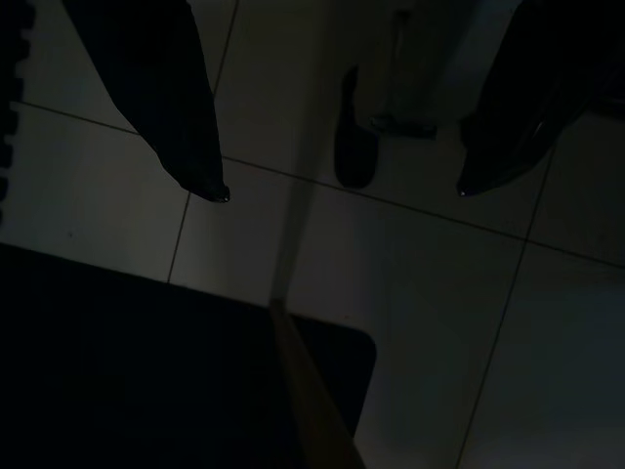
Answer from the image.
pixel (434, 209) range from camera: 650 millimetres
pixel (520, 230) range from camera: 663 millimetres
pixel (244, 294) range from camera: 662 millimetres
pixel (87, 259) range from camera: 656 millimetres
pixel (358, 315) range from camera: 670 millimetres
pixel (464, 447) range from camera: 712 millimetres
